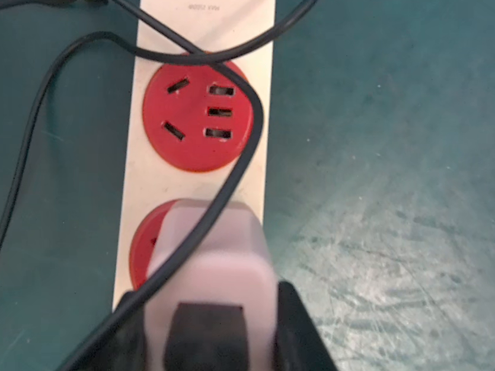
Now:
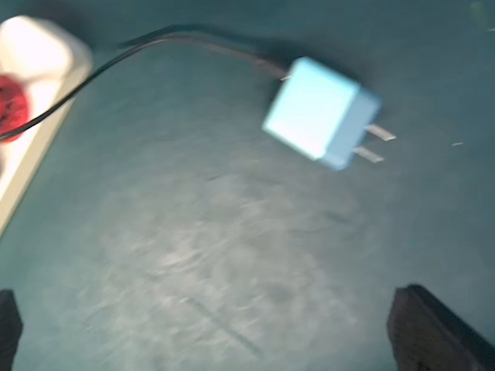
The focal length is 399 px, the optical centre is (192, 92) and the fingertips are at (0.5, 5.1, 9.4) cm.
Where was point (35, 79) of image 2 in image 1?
[236, 20]
